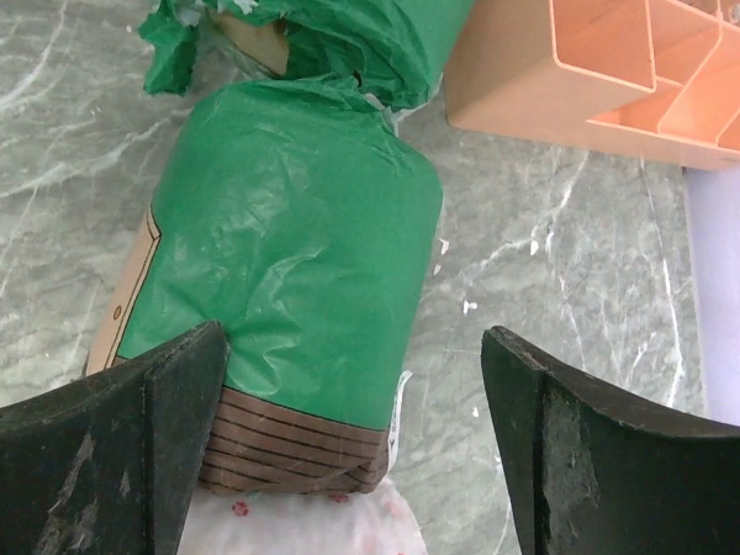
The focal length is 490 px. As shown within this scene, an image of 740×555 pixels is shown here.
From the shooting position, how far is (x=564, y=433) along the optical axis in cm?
9.0

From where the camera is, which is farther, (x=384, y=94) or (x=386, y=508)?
(x=384, y=94)

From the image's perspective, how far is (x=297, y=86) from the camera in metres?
0.161

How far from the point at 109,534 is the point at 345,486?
100mm

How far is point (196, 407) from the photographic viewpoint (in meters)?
0.127

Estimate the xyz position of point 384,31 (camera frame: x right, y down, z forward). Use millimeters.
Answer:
(5, -94, 185)

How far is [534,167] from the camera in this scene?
0.349 m

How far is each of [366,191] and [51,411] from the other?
113 mm

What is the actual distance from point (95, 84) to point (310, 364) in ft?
0.566

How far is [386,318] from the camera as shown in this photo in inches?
6.63

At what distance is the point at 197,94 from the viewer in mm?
242

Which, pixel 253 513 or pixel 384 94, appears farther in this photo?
pixel 384 94

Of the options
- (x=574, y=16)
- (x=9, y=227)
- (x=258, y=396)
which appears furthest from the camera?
(x=574, y=16)

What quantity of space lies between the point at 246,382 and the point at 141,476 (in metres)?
0.052

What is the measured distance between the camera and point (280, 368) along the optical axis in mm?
150

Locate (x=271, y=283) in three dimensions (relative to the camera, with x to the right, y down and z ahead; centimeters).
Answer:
(-3.0, 0.2, 15.1)

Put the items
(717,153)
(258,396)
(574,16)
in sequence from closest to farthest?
1. (258,396)
2. (574,16)
3. (717,153)

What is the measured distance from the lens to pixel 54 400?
0.086m

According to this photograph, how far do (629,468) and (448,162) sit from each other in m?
0.266

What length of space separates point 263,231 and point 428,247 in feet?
0.224

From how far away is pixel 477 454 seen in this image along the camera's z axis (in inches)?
11.99

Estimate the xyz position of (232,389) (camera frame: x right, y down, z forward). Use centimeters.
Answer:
(-4.1, 3.4, 14.6)

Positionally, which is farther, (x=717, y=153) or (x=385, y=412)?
(x=717, y=153)
